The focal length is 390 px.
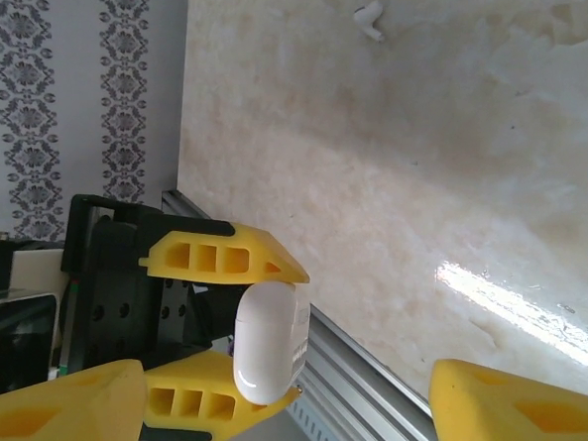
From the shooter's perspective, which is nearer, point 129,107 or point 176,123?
point 129,107

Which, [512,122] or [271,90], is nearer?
[512,122]

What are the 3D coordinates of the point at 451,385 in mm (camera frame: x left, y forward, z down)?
(-33, 82, 35)

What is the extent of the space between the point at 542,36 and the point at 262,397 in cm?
24.3

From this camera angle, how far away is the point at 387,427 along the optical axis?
0.347 meters

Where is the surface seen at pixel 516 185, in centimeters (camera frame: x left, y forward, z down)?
(-13.8, 24.4, -2.1)

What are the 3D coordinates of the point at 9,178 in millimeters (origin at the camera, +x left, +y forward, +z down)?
(423, 567, -62)

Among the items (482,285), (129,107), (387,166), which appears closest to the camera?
(482,285)

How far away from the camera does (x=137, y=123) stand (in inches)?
25.60

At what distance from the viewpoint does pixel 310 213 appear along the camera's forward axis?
40.0 cm

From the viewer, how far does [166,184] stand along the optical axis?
72.4cm

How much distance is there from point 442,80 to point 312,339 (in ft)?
0.927

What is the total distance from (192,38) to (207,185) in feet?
0.700

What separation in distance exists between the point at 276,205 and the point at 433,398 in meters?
0.363

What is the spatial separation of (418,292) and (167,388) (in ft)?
0.710

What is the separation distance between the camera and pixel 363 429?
0.373m

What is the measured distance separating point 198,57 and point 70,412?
1.859 ft

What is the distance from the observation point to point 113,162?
2.133 feet

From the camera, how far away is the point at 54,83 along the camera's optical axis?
1.831ft

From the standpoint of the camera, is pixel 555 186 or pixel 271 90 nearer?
pixel 555 186

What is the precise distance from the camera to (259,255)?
15.6 centimetres

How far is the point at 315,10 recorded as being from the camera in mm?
364

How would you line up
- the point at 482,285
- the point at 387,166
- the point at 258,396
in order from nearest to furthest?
the point at 258,396
the point at 482,285
the point at 387,166
